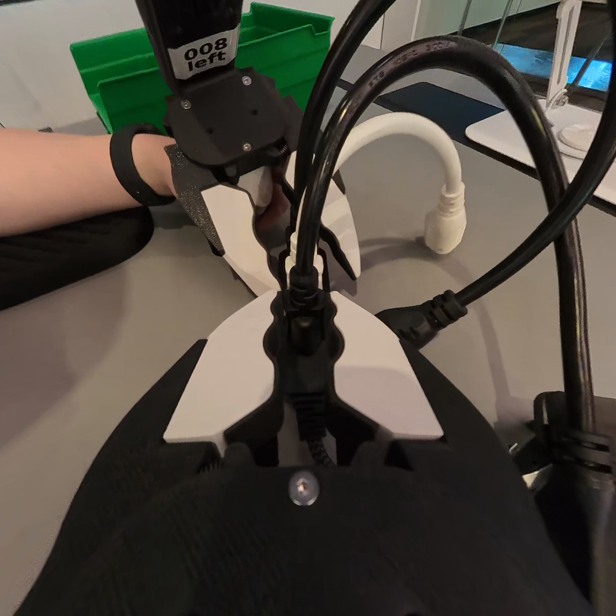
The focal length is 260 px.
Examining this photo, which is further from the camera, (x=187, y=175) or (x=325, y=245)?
(x=325, y=245)

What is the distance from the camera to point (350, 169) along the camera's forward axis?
1.034 feet

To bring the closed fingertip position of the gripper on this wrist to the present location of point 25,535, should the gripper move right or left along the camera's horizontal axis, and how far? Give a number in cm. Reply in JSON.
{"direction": "left", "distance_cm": 15.2}

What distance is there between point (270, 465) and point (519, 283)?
22.7cm

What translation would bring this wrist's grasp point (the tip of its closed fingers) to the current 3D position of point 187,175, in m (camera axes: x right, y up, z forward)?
(-0.073, 0.074, 0.012)

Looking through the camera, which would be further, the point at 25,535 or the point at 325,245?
the point at 325,245

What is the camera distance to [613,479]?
0.309ft

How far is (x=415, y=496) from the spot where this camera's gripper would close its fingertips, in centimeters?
10.7

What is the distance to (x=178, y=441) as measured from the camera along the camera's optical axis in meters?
0.062

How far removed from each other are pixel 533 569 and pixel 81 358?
10.29 inches

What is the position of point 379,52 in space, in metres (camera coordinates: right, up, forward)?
(0.153, 0.544, 0.550)

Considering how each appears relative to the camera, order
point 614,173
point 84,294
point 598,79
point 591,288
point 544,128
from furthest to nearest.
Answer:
point 598,79 > point 614,173 > point 84,294 > point 591,288 > point 544,128

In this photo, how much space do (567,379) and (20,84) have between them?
3.028 metres

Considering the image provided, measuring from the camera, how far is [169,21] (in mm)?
109

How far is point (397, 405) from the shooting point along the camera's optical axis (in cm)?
7.1

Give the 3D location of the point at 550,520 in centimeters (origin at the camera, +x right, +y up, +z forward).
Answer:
(9.3, -8.1, 9.8)

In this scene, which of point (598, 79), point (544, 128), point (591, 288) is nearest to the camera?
point (544, 128)

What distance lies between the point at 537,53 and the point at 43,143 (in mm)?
4145

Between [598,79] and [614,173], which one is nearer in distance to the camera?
[614,173]

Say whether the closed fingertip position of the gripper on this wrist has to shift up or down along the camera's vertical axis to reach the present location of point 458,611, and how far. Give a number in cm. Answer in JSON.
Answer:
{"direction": "down", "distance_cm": 5.0}

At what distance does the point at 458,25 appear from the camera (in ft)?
9.091

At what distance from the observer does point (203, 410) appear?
2.73 inches

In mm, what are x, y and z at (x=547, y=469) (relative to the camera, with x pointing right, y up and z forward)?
(101, -68, 109)

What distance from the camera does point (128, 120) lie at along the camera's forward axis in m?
0.270

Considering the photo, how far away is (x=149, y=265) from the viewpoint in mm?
249

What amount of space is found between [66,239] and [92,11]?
2652 millimetres

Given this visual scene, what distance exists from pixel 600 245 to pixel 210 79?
0.327 metres
